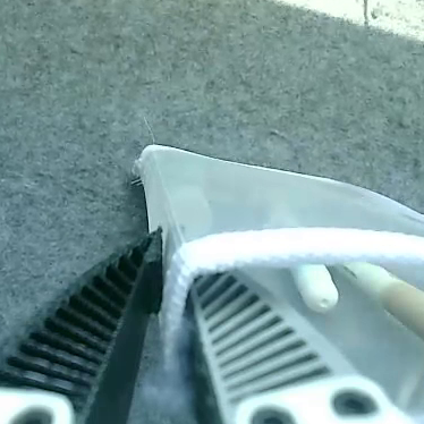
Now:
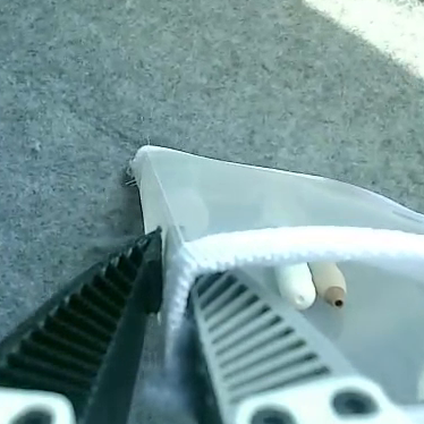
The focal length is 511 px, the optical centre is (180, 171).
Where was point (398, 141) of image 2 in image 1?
[220, 79]
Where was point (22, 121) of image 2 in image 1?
out of view
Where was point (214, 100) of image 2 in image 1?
[35, 97]
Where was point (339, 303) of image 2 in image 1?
hidden
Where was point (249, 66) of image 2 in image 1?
[60, 54]
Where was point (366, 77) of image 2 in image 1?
[175, 30]
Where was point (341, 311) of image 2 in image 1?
hidden
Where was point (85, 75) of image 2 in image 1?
out of view
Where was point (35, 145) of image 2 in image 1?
out of view
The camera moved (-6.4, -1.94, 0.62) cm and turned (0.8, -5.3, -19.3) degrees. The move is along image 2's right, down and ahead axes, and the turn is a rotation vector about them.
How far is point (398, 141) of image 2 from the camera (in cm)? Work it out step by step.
In image 1: (220, 79)
Lens distortion: small
Without the rotation = (220, 79) rotated by (-0.8, 5.3, 19.3) degrees = (294, 112)
Disparity in x = 294 - 398 = -104 px
Pixels from centre = 294 - 180 = 114 px
Depth = (focal length · move right - pixels from centre · move ahead) / disparity = (511 · (-6.4) - 114 · 0.62) / (-104) = (-3270.4 - 70.68) / (-104) = -3341.08 / (-104) = 32.1 cm
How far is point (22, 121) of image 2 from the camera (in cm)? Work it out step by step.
In image 1: out of view, so can't triangulate
Estimated depth ≈ 31.4 cm
